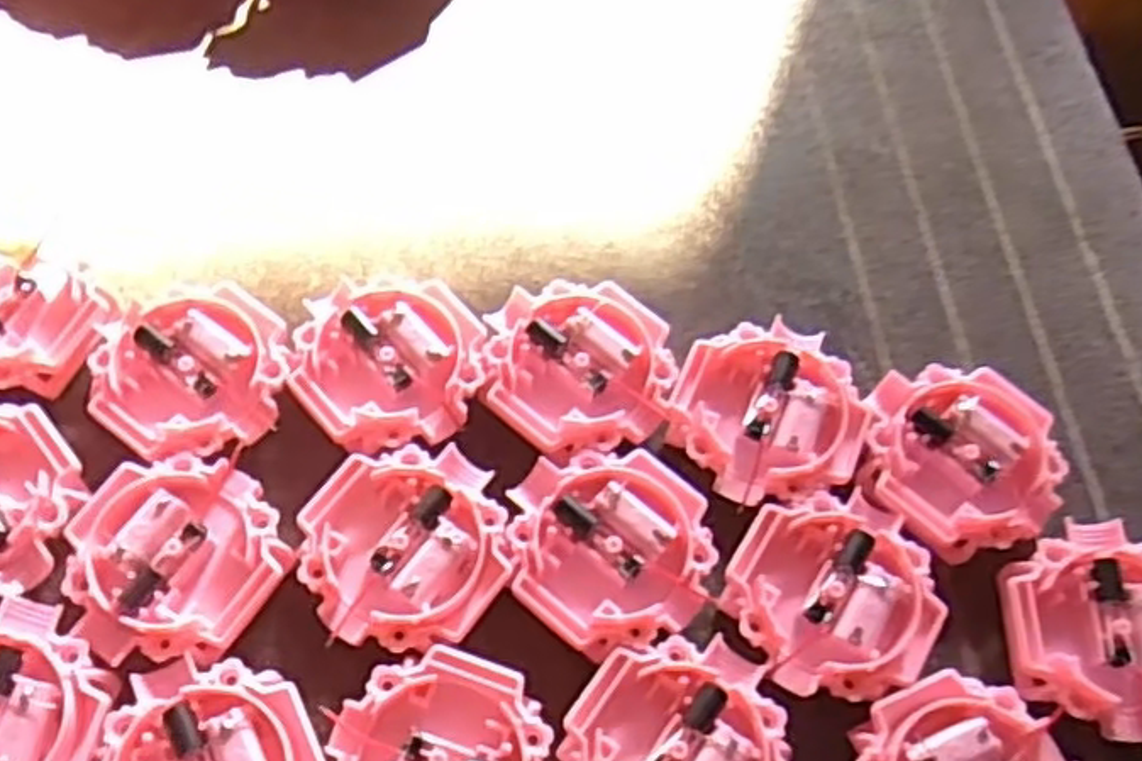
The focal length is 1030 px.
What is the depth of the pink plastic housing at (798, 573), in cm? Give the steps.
Opposite edges: (722, 605), (946, 605)
Real span ~ 5.8 cm
Span in pixels = 946 - 722 = 224 px
Depth = focal length * real span / span in pixels = 1030 * 5.8 / 224 = 26.7 cm
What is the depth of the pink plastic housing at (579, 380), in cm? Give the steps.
Opposite edges: (487, 369), (677, 369)
Real span ~ 5.4 cm
Span in pixels = 677 - 487 = 190 px
Depth = focal length * real span / span in pixels = 1030 * 5.4 / 190 = 29.3 cm
